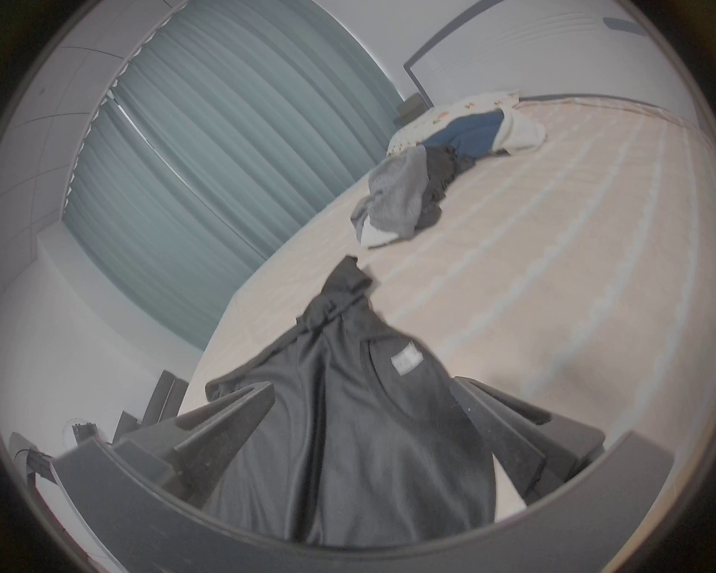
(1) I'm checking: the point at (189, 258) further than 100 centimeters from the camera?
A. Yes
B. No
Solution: A. Yes
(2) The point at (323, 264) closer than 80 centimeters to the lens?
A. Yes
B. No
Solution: A. Yes
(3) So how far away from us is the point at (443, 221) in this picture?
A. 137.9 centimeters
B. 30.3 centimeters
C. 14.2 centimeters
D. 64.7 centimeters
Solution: B. 30.3 centimeters
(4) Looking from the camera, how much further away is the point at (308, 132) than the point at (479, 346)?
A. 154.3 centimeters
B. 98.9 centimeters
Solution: B. 98.9 centimeters
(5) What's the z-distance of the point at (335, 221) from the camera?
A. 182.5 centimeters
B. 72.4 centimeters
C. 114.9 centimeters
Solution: B. 72.4 centimeters
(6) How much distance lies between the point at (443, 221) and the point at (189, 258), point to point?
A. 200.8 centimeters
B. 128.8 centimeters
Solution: A. 200.8 centimeters
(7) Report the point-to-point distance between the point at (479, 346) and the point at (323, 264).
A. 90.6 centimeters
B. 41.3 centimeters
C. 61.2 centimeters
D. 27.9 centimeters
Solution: B. 41.3 centimeters
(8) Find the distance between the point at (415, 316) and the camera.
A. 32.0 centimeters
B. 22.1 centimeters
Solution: B. 22.1 centimeters
